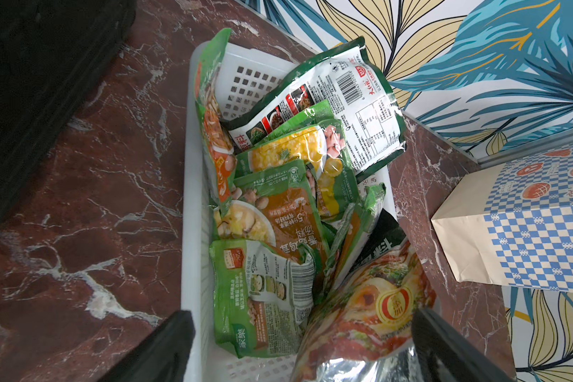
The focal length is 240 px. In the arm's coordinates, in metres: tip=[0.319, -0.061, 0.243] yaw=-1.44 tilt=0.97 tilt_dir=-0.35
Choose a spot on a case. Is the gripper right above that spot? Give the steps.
Case: at (37, 83)
Where the gripper would land: (191, 290)
Error right in the picture ≈ -0.145 m
Error up in the picture ≈ 0.143 m
Picture right, in the arm's axes = (cos(yaw), sin(yaw)) = (cos(-1.44), sin(-1.44)) = (0.130, -0.991)
Picture up, in the arm's axes = (-sin(yaw), cos(yaw)) = (0.991, 0.130)
Move = error right * picture right + error up * picture up = -0.145 * (0.130, -0.991) + 0.143 * (0.991, 0.130) = (0.123, 0.162) m
Goal = tip + move = (0.319, -0.061) + (0.123, 0.162) = (0.442, 0.101) m
Distance to move = sqrt(0.123^2 + 0.162^2) = 0.203 m
Lined up (within 0.02 m)? 0.203 >= 0.02, so no
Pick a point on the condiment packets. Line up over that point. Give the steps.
Condiment packets: at (286, 208)
Where the gripper would land: (191, 290)
Error right in the picture ≈ 0.076 m
Error up in the picture ≈ 0.084 m
Picture right, in the arm's axes = (cos(yaw), sin(yaw)) = (cos(-1.44), sin(-1.44)) = (0.130, -0.991)
Picture up, in the arm's axes = (-sin(yaw), cos(yaw)) = (0.991, 0.130)
Move = error right * picture right + error up * picture up = 0.076 * (0.130, -0.991) + 0.084 * (0.991, 0.130) = (0.093, -0.064) m
Goal = tip + move = (0.319, -0.061) + (0.093, -0.064) = (0.412, -0.125) m
Distance to move = sqrt(0.093^2 + (-0.064)^2) = 0.113 m
Lined up before the move (within 0.02 m)? 0.113 >= 0.02, so no
